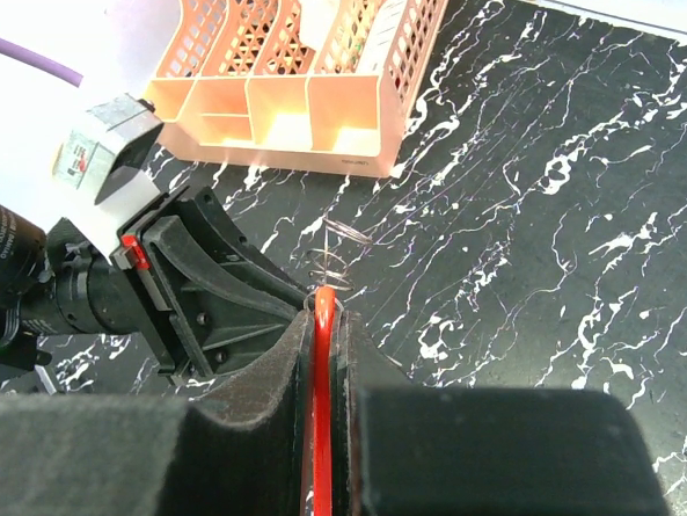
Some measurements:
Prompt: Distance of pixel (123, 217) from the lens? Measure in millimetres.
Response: 237 millimetres

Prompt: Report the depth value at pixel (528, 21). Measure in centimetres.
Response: 51.3 centimetres

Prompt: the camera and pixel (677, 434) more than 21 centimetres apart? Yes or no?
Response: yes

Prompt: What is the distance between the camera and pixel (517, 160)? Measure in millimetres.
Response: 449 millimetres

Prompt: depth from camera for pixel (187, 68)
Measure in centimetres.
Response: 62.7 centimetres

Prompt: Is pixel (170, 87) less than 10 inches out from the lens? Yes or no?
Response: no

